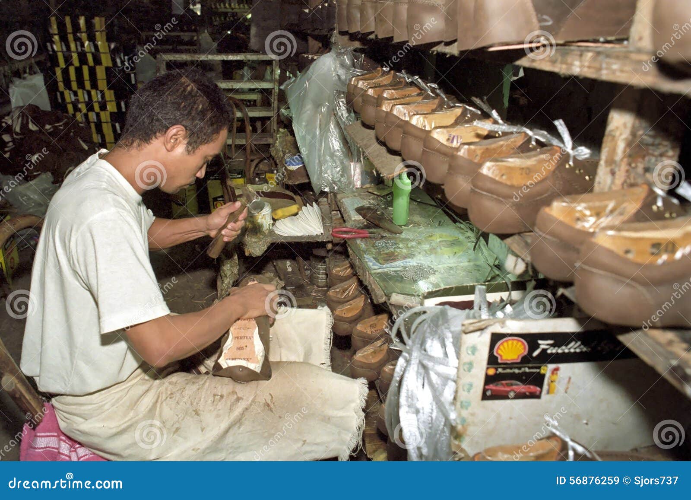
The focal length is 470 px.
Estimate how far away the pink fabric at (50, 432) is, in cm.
200.4
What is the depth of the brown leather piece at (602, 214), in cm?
103.2
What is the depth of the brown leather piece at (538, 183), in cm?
126.4
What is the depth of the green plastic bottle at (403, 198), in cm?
336.9
